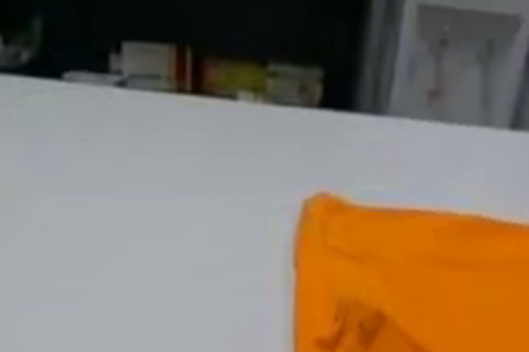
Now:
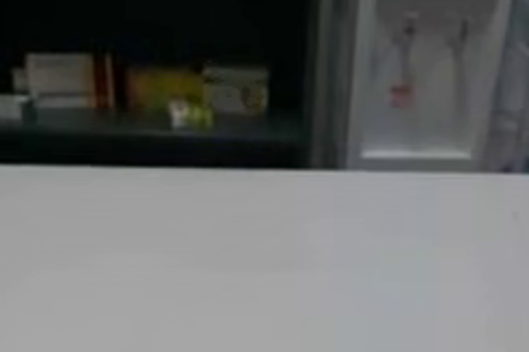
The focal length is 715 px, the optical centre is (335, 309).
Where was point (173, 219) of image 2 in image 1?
[242, 126]
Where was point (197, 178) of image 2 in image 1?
[258, 108]
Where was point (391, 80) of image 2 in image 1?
[426, 84]
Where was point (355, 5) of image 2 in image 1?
[399, 18]
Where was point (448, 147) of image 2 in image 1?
hidden
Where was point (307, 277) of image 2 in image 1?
[317, 157]
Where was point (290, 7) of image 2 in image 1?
[347, 18]
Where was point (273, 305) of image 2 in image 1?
[295, 166]
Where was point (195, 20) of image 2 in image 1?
[265, 24]
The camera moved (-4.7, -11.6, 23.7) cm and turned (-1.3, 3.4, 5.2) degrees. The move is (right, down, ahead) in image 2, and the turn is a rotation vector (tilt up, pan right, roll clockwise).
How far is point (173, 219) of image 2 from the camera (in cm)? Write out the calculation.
Same point in image 1: (242, 126)
Lens distortion: small
With the camera's turn undone = (242, 126) rotated by (1.3, -3.4, -5.2) degrees = (181, 118)
Disparity in y = 118 − 219 = -101 px
Pixels from centre = 118 − 309 = -191 px
Depth = (focal length × move down − pixels from centre × move ahead) / disparity = (715 × (-11.6) − (-191) × 23.7) / (-101) = (-8294 − (-4526.7)) / (-101) = -3767.3 / (-101) = 37.3 cm
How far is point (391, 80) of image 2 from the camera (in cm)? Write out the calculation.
Same point in image 1: (426, 84)
Lens distortion: small
With the camera's turn undone = (426, 84) rotated by (1.3, -3.4, -5.2) degrees = (362, 62)
Disparity in x = 362 − 391 = -29 px
Pixels from centre = 362 − 335 = 27 px
Depth = (focal length × move right − pixels from centre × move ahead) / disparity = (715 × (-4.7) − 27 × 23.7) / (-29) = (-3360.5 − 639.9) / (-29) = -4000.4 / (-29) = 137.9 cm
